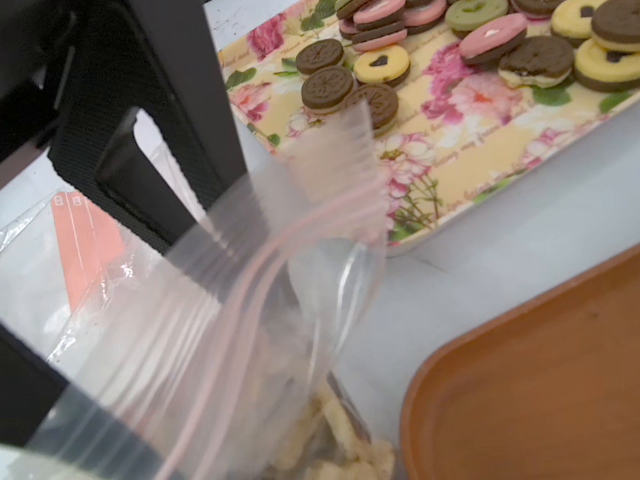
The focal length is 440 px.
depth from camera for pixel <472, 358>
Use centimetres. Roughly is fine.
~17 cm
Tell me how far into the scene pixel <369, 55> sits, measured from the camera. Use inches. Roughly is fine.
~11 in
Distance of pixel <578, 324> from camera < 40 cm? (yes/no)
yes
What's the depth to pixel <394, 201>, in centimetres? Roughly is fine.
~22 cm
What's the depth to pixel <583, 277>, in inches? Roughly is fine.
~7 in
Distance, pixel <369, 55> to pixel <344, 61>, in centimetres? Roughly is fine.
~2 cm
